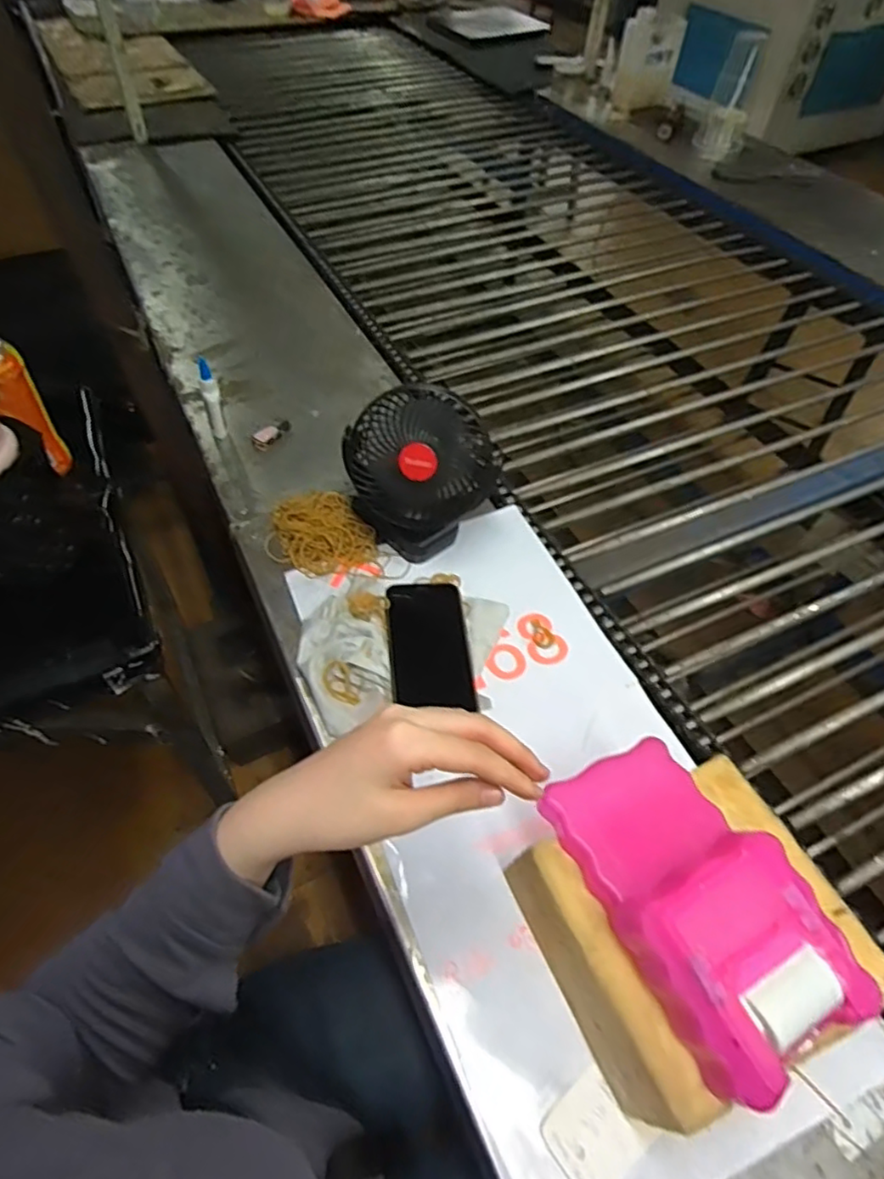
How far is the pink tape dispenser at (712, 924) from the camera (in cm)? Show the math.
Edges: (582, 770), (783, 1096)
Actual size: about 23.8 cm
Size in pixels = sqrt((783 - 582)^2 + (1096 - 770)^2) = 383 px
Focal length: about 640 px
Distance from the camera = focal length * actual size / size in pixels = 640 * 23.8 / 383 = 39.8 cm
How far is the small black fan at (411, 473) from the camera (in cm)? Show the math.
Edges: (470, 407), (366, 524)
Actual size: about 16.7 cm
Size in pixels = sqrt((470 - 366)^2 + (524 - 407)^2) = 157 px
Distance from the camera = focal length * actual size / size in pixels = 640 * 16.7 / 157 = 68.1 cm
